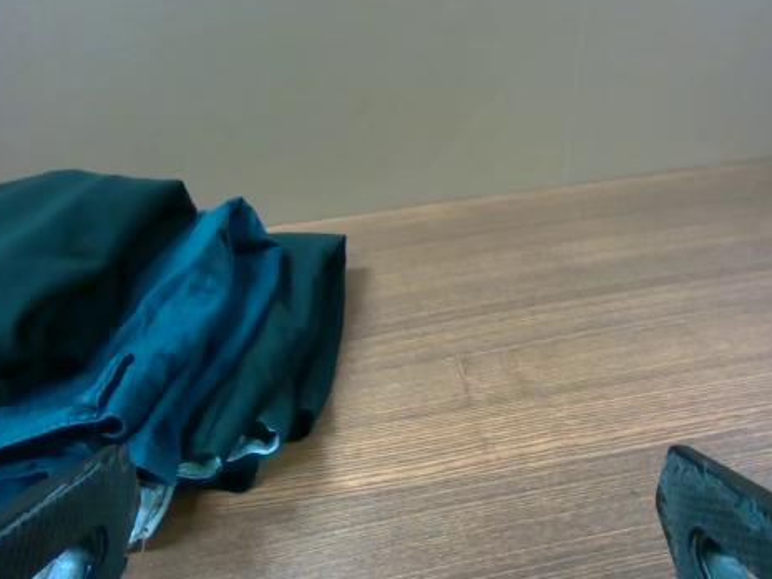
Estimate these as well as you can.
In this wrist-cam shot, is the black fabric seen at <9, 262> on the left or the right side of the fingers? Left
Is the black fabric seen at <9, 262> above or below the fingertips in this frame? Above
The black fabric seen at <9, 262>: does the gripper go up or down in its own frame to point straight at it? Down
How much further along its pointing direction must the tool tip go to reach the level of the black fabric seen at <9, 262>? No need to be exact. 16 cm
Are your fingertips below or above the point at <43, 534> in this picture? Above
